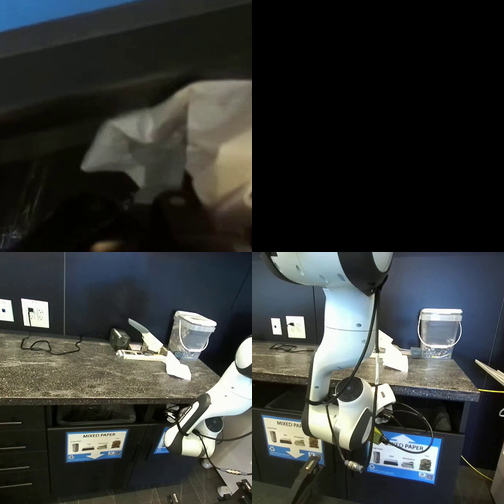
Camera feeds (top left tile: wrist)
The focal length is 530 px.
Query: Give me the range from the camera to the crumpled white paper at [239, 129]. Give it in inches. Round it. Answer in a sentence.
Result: From the viewpoint of this photo, the crumpled white paper at [239, 129] is 5 inches away.
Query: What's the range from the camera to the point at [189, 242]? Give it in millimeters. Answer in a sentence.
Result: From the lens, the point at [189, 242] is about 101 millimeters away.
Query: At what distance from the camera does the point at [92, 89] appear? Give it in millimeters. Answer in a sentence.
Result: Measured from the camera, the point at [92, 89] is 134 millimeters away.
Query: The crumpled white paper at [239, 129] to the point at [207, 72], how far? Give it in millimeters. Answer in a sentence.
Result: The 3D distance between the crumpled white paper at [239, 129] and the point at [207, 72] comes to 18 millimeters.
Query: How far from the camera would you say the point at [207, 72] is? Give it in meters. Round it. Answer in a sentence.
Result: The camera is separated from the point at [207, 72] by 0.13 meters.
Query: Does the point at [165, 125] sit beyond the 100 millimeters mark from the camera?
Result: Yes
